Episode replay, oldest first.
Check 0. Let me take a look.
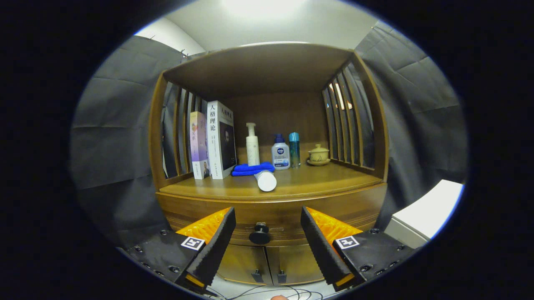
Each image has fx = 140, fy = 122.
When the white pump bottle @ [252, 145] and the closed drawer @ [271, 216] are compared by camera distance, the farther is the white pump bottle.
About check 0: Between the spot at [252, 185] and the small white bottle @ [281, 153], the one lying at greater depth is the small white bottle @ [281, 153].
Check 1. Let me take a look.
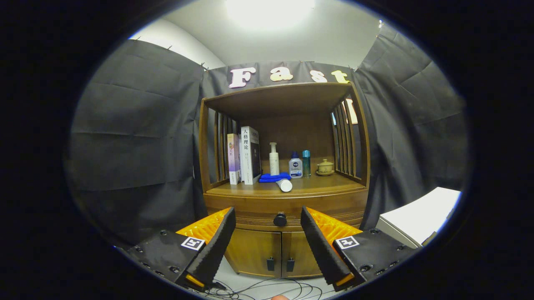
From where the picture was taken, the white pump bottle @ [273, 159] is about 64 cm away.
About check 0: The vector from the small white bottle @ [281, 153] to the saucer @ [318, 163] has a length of 14 cm.
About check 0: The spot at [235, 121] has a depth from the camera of 58 cm.
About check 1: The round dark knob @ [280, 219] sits 34 cm from the camera.
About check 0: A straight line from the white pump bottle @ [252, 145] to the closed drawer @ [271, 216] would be 32 cm long.
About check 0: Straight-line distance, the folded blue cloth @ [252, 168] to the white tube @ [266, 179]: 18 cm.
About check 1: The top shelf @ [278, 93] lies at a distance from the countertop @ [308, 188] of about 40 cm.
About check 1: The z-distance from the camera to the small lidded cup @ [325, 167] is 60 cm.
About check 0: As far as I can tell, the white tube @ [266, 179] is 25 cm from the camera.
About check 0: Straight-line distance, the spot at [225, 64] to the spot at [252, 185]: 39 cm.
